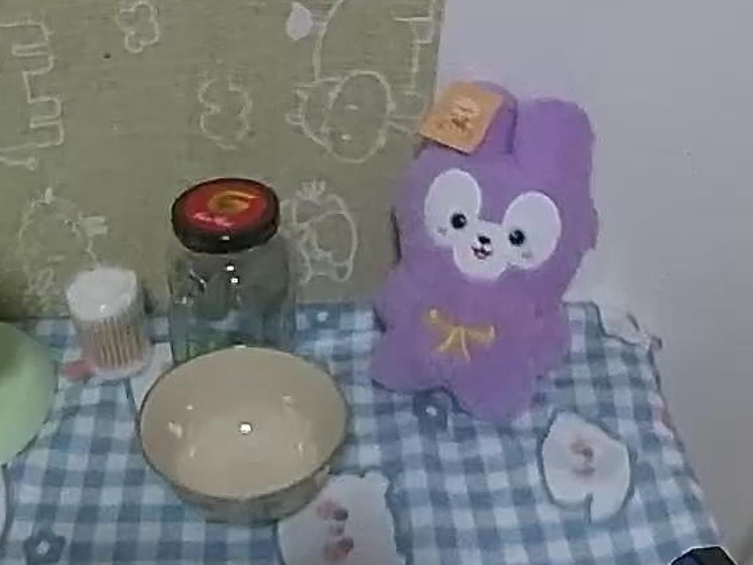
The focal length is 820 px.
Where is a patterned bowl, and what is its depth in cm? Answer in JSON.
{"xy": [241, 427], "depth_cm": 52.4}
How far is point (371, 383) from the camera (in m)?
0.597
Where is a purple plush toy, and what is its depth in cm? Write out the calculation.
Position in the image: (498, 223)
Edges: (460, 405), (515, 105)
Apparent span = √((515 − 460)² + (405 − 105)²) = 305 px
True span ≈ 20.8 cm
Depth = focal length × true span ÷ apparent span = 820 × 20.8 ÷ 305 = 55.9 cm
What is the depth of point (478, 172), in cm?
51.7
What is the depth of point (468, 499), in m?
0.517
